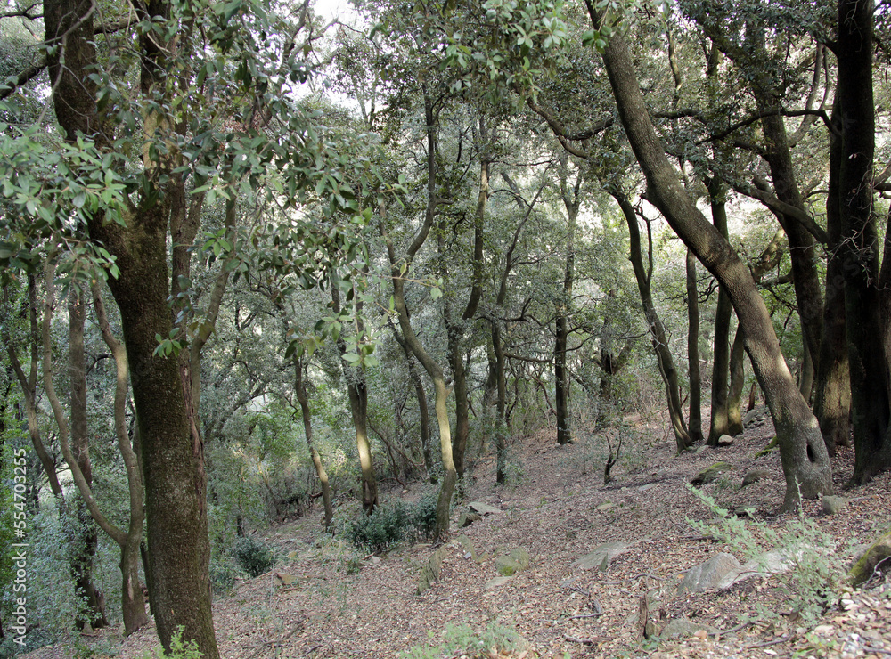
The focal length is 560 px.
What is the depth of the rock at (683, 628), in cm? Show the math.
Endpoints: (660, 636), (701, 629)
Actual size ≈ 24.2 cm
Size in pixels = √((701 − 660)² + (636 − 629)²) = 42 px
Depth = focal length × actual size ÷ size in pixels = 560 × 24.2 ÷ 42 = 322.7 cm
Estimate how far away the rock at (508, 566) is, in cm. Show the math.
Endpoints: (495, 565), (522, 565)
Actual size ≈ 30.5 cm
Size in pixels = 522 − 495 = 27 px
Depth = focal length × actual size ÷ size in pixels = 560 × 30.5 ÷ 27 = 632.6 cm
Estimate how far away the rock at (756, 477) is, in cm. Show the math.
Endpoints: (741, 485), (771, 473)
Actual size ≈ 37.8 cm
Size in pixels = √((771 − 741)² + (485 − 473)²) = 32 px
Depth = focal length × actual size ÷ size in pixels = 560 × 37.8 ÷ 32 = 661.5 cm
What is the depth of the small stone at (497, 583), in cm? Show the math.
Endpoints: (484, 588), (514, 577)
Actual size ≈ 33.6 cm
Size in pixels = √((514 − 484)² + (588 − 577)²) = 32 px
Depth = focal length × actual size ÷ size in pixels = 560 × 33.6 ÷ 32 = 588.0 cm
